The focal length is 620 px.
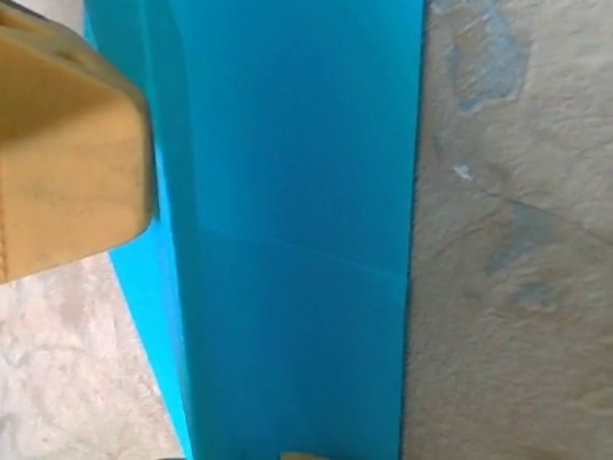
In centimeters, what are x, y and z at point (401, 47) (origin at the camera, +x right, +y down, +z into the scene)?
(1.1, -2.1, 7.3)

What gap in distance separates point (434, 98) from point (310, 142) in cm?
1.9

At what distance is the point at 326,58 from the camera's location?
0.080 meters

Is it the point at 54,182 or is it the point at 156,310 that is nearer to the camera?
the point at 54,182

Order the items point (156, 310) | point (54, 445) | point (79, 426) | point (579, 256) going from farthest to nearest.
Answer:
point (54, 445)
point (79, 426)
point (156, 310)
point (579, 256)

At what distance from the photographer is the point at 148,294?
13.3 centimetres

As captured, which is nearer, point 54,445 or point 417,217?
point 417,217

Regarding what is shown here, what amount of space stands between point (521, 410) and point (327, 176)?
0.119 feet

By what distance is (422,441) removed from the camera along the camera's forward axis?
0.262ft

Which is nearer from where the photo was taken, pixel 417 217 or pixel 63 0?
pixel 417 217

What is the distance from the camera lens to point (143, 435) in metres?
0.149

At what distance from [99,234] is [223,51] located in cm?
3.7

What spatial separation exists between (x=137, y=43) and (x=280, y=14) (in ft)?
0.115

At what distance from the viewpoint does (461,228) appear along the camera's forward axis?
72 mm

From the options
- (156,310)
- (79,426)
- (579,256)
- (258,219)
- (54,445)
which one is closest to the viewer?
(579,256)

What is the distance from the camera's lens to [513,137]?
66 millimetres

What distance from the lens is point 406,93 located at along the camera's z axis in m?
0.073

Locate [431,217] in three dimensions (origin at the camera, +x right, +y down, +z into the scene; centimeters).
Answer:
(1.4, -0.1, 7.5)

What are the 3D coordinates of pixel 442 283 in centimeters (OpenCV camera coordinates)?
(1.6, 0.6, 7.4)

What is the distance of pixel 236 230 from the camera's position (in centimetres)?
9.5

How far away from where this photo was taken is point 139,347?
5.66 inches
